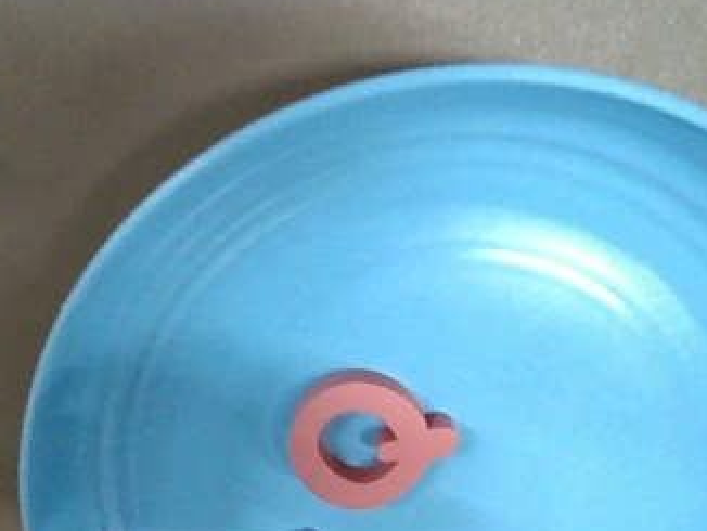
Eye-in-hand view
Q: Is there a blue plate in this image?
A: Yes.
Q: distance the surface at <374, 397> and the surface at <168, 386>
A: 0.047 m.
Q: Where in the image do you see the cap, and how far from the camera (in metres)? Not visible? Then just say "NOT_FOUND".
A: NOT_FOUND
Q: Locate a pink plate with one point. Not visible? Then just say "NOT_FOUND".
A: NOT_FOUND
